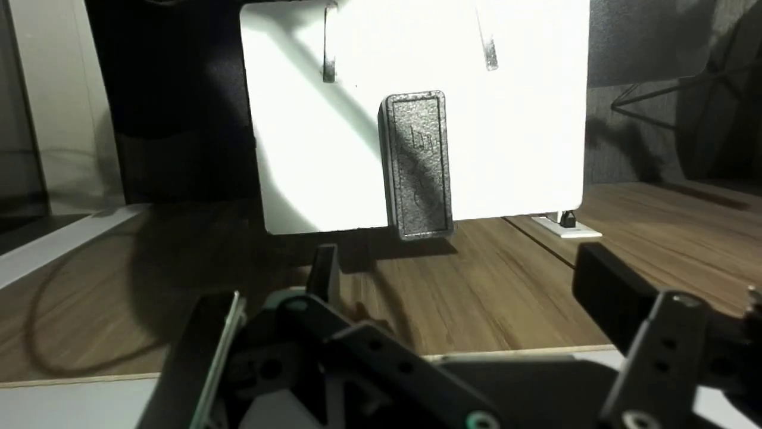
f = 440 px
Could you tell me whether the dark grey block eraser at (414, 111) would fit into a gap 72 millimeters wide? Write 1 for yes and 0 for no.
1

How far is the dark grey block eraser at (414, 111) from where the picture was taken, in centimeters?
Its depth is about 36.9 centimeters.

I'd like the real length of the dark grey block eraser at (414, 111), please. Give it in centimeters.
I'd say 12.4 centimeters.

